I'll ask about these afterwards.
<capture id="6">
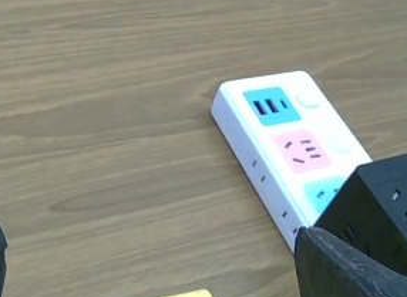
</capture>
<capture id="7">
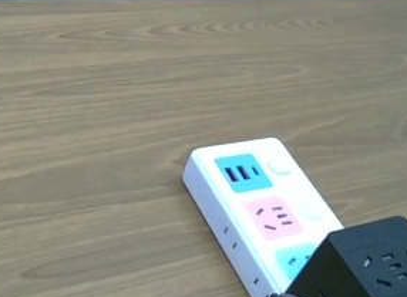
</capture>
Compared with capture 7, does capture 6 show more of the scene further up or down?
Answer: Down.
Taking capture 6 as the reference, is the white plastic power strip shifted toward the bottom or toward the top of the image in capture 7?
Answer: Toward the bottom.
